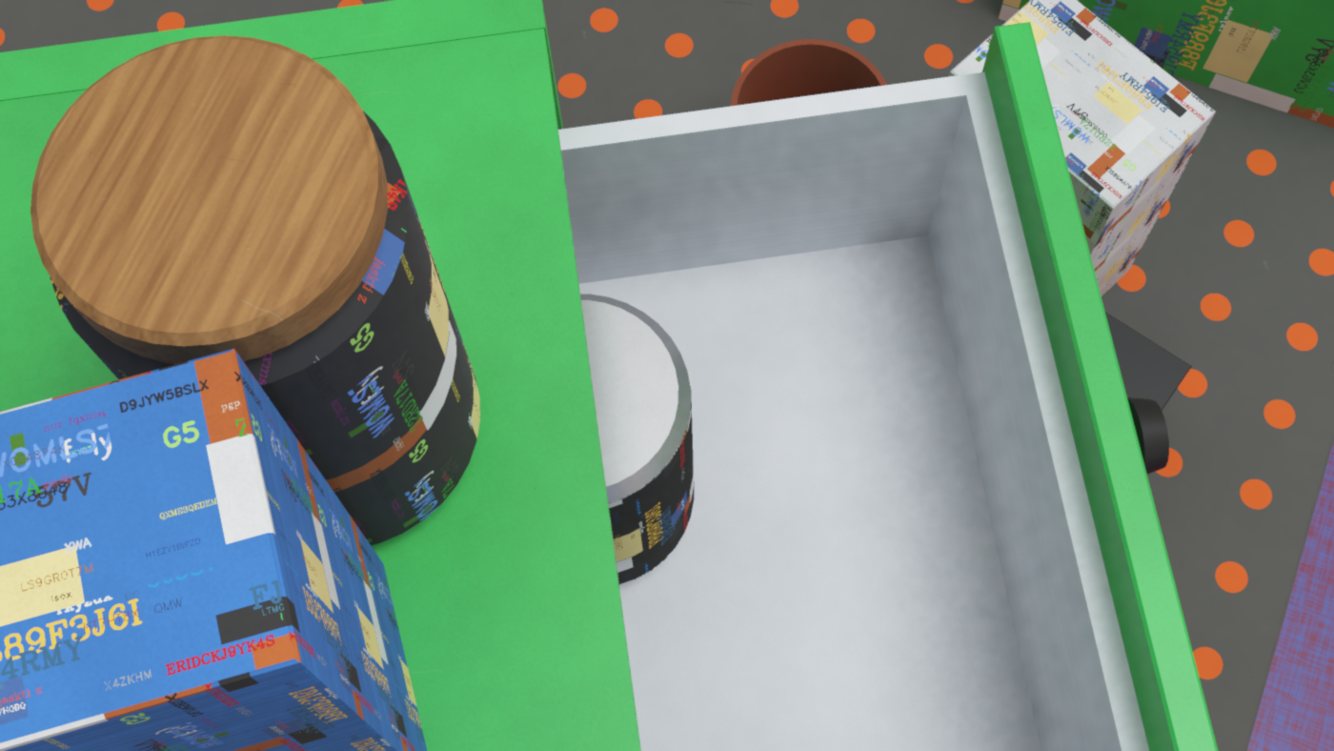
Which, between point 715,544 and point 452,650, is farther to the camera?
point 715,544

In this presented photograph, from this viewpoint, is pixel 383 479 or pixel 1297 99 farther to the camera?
pixel 1297 99

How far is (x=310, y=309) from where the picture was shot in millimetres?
345

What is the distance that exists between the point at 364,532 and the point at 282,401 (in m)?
0.101

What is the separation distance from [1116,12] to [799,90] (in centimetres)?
17.6

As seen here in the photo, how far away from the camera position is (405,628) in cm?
46.9

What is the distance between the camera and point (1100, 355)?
515 millimetres

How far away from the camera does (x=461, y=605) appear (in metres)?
0.471

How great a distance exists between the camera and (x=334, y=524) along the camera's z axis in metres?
0.399

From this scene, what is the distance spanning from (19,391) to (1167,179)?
0.496 m

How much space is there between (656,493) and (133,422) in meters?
0.252

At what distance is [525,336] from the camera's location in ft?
1.642

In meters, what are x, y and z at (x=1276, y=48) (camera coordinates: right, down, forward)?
(0.309, -0.166, 0.855)

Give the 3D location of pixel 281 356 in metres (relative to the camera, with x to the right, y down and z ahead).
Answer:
(-0.081, -0.004, 0.355)

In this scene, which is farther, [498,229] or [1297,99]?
[1297,99]

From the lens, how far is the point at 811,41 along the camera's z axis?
0.820 meters

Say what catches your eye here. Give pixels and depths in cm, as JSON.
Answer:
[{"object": "jar", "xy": [263, 260], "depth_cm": 34.4}]

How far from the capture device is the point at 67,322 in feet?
1.659
